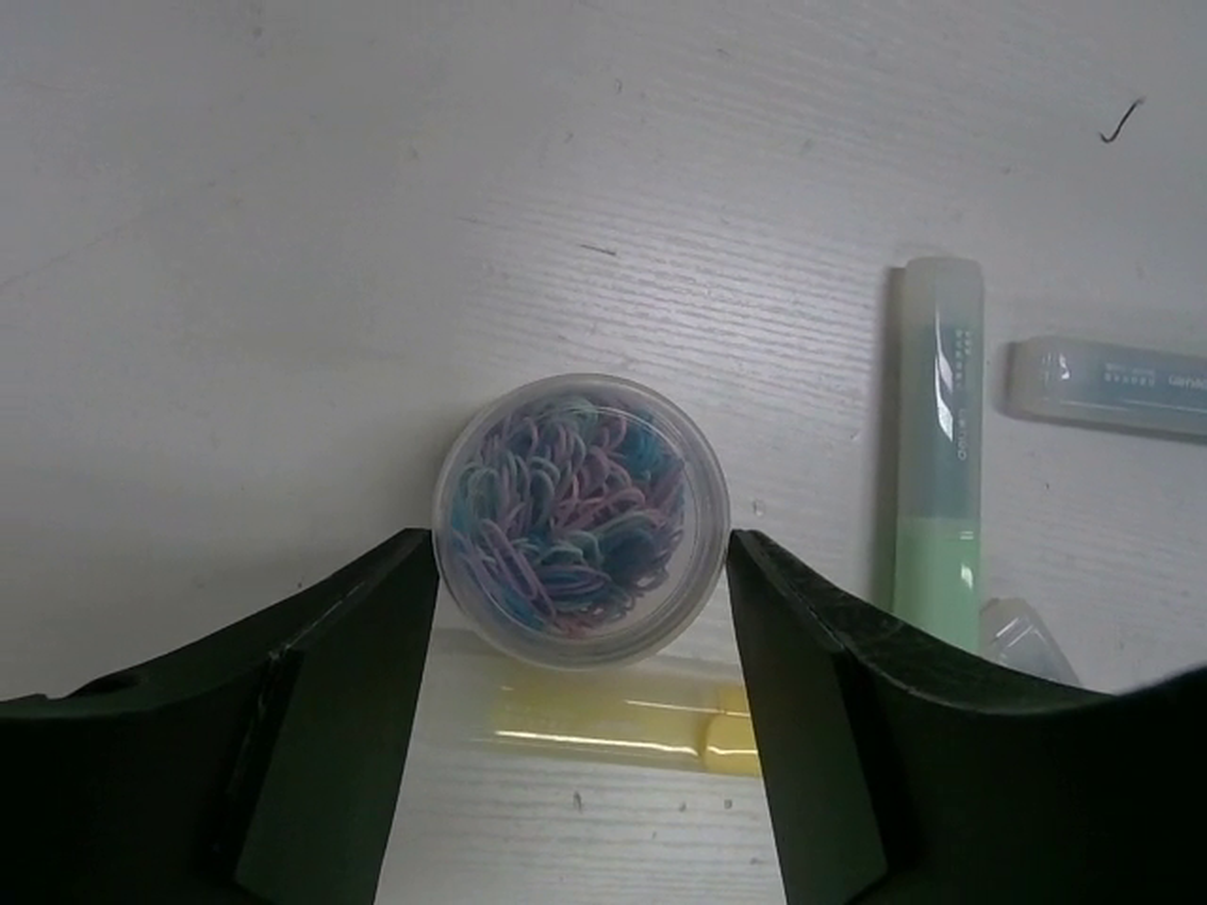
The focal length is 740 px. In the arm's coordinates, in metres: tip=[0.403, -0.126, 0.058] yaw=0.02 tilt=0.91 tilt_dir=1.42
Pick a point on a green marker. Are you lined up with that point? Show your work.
Green marker: pixel (936, 594)
Spot straight below the gripper: (579, 543)
Gap right in the picture ≈ 0.104 m
Gap up in the picture ≈ -0.020 m
Picture right, in the arm's axes = (cos(yaw), sin(yaw)) = (cos(0.02), sin(0.02)) = (1.000, 0.020)
Picture up, in the arm's axes = (-sin(yaw), cos(yaw)) = (-0.020, 1.000)
Move = gap right · picture right + gap up · picture up = 0.104 · (1.000, 0.020) + (-0.020) · (-0.020, 1.000) = (0.104, -0.018) m
Goal = tip + move = (0.403, -0.126) + (0.104, -0.018) = (0.507, -0.144) m
Distance to move = √(0.104² + (-0.018)²) = 0.106 m
Lined up (within 0.02 m)? 0.106 ≥ 0.02, so no
